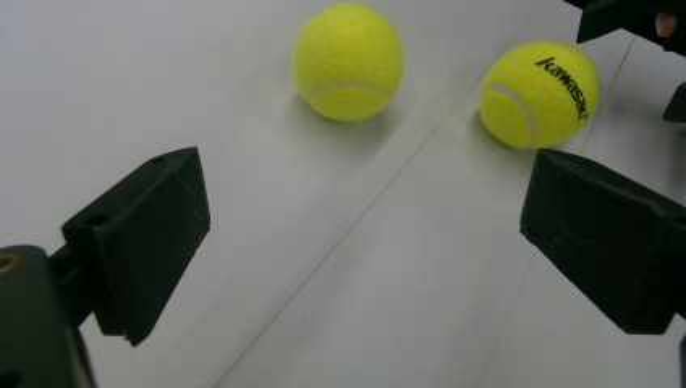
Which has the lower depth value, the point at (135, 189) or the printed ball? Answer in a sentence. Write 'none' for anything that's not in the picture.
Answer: The point at (135, 189) is in front.
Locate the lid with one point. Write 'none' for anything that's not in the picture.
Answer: none
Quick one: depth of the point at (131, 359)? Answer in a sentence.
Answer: I'd estimate 14.1 cm.
